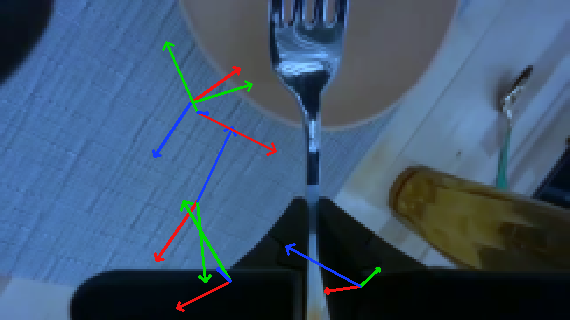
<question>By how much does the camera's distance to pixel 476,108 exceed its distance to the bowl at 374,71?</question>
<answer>That's about 133 mm.</answer>
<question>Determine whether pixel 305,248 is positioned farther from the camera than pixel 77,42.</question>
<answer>no</answer>
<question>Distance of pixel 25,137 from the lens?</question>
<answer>I'd estimate 158 mm.</answer>
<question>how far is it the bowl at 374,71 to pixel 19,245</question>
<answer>roughly 239 mm</answer>
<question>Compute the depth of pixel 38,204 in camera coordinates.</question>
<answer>Maybe 171 mm.</answer>
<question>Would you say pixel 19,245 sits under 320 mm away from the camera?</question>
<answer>yes</answer>
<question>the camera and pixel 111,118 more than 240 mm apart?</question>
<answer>no</answer>
